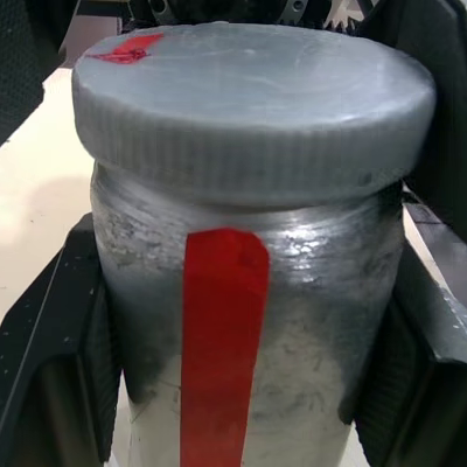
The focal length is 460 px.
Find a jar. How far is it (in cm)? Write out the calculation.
Pixel: (251, 350)
Edge pixels: (98, 245), (402, 245)
Size in the image = 402 - 98 = 304 px
Physical size ~ 4.2 cm
Depth = focal length * physical size / size in the image = 460 * 4.2 / 304 = 6.4 cm
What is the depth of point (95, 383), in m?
0.062
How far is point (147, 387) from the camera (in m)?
0.068
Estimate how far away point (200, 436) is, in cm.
6.6
